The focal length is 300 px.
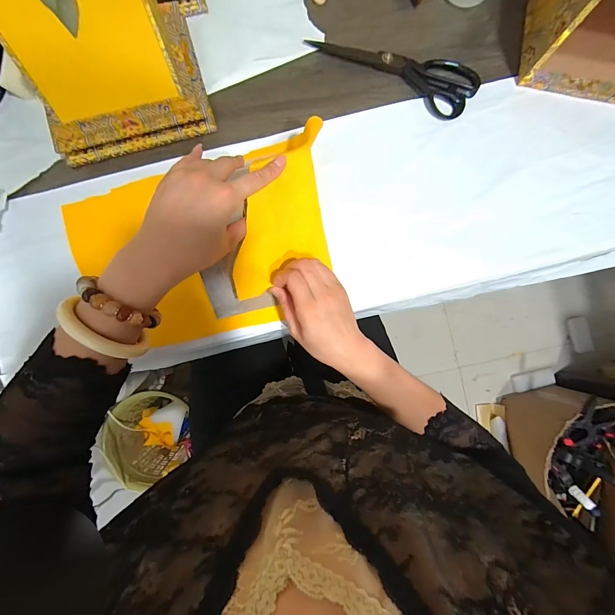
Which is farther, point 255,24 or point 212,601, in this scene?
point 255,24

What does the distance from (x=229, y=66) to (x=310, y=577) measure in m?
0.56

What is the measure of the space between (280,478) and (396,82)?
51.7 centimetres

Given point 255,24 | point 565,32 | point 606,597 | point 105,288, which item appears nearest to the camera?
point 606,597

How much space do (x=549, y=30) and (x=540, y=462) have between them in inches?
42.41

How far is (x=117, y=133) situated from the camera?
1.246ft

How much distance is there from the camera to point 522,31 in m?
0.45

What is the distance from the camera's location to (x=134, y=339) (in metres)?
0.29

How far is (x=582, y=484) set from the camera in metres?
0.86

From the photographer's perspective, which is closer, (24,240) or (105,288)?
(105,288)

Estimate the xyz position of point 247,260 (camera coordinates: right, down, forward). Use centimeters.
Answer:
(-6.8, -5.4, 34.4)

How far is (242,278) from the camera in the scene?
1.148ft

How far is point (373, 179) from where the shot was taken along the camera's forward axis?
1.550ft

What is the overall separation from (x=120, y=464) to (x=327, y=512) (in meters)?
0.86

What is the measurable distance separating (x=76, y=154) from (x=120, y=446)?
0.80m

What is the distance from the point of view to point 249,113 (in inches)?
16.67

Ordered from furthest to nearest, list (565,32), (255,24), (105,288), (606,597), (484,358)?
(484,358), (255,24), (565,32), (105,288), (606,597)

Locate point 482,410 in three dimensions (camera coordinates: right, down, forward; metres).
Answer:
(0.654, 0.383, 1.128)

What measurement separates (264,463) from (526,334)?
1.23m

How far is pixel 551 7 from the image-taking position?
0.39 metres

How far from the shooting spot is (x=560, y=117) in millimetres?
440

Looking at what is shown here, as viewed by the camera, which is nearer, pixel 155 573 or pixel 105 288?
pixel 155 573

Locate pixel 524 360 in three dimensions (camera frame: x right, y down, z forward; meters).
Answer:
(0.811, 0.199, 1.132)
